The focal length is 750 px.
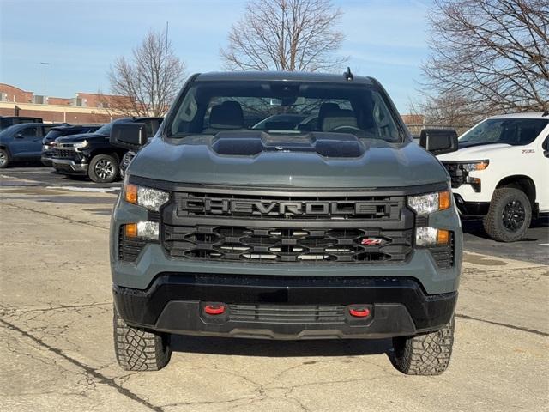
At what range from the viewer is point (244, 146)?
14.3 ft

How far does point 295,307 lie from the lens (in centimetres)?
384

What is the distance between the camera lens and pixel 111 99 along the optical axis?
46938 mm

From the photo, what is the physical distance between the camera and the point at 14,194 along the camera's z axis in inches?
647

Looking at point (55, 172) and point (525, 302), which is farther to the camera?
point (55, 172)

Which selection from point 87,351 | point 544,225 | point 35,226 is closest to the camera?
point 87,351

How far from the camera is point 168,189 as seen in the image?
3949mm

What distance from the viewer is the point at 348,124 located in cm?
531

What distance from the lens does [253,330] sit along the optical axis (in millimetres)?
3902

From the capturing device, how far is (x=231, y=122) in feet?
17.2

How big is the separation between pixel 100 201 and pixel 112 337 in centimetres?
1039

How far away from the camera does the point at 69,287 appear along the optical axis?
6.92 meters

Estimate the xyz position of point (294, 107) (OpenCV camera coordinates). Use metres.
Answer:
(0.15, -0.72, 5.53)

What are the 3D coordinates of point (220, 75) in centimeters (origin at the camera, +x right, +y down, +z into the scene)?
(-41, -100, 581)

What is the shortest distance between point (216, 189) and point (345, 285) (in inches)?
32.5

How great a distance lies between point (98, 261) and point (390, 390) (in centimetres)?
475

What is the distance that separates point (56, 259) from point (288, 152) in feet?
16.1

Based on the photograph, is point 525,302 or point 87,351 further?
point 525,302

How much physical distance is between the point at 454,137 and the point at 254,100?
1.46 meters

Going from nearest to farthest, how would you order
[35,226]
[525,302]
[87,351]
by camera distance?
[87,351], [525,302], [35,226]

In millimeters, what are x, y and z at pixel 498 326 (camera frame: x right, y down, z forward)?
(1767, 949, 5926)

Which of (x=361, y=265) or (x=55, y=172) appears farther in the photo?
(x=55, y=172)

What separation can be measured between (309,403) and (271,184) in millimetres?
1241
